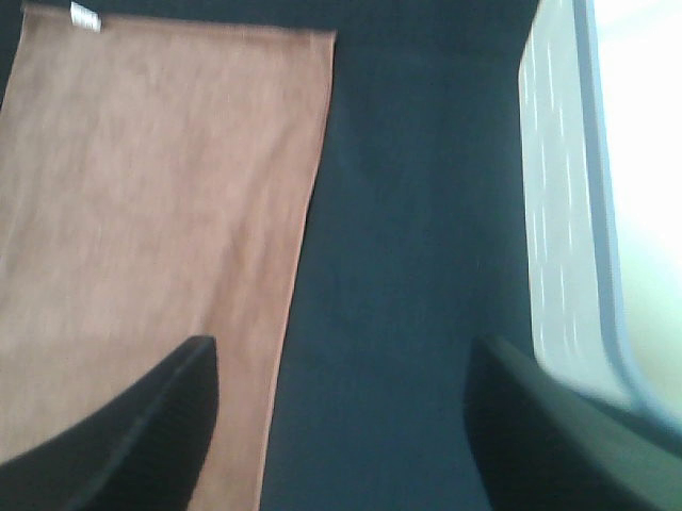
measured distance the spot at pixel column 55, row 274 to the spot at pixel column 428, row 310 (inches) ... 13.4
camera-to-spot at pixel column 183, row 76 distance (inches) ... 20.7
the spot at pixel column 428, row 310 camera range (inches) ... 18.0
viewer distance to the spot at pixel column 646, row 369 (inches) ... 16.8
